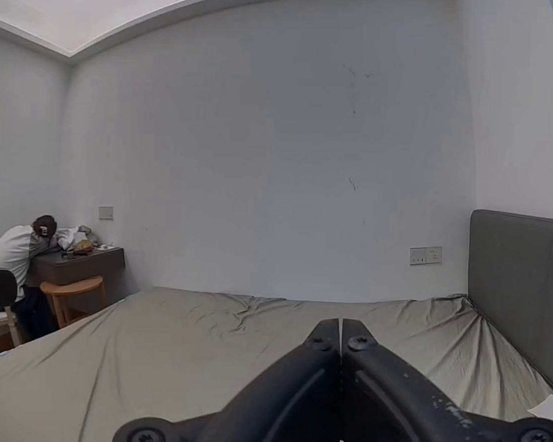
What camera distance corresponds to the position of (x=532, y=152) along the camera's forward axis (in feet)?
2.247

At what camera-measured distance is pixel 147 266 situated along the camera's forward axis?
1899 mm

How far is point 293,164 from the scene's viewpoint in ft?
4.997

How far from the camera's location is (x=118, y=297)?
2038 mm

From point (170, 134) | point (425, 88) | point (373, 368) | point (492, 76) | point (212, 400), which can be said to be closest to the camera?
point (373, 368)

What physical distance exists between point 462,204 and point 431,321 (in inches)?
25.48

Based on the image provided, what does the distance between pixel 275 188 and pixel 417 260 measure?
34.21 inches

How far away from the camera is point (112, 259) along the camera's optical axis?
6.079ft

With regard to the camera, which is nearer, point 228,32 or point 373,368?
point 373,368

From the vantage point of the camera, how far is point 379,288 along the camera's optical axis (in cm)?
143.6

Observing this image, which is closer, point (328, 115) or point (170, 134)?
point (328, 115)

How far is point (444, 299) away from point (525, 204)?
0.742 metres

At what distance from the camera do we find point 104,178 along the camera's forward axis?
1.980 meters

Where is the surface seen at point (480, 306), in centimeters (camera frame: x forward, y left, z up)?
(106.1, -93.5, -43.7)

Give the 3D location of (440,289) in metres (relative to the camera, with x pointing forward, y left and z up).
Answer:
(1.333, -0.870, -0.393)

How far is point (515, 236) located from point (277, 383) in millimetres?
1073

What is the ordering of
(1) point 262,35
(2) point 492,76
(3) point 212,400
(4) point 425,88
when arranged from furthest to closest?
(1) point 262,35 > (4) point 425,88 > (2) point 492,76 > (3) point 212,400

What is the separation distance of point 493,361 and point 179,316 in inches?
55.74

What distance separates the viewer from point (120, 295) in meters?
2.028

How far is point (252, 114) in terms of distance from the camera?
1577 millimetres

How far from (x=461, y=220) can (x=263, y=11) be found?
177.5cm

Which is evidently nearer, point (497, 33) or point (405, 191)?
point (497, 33)

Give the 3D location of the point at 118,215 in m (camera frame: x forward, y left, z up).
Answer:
(1.951, 1.187, 0.020)
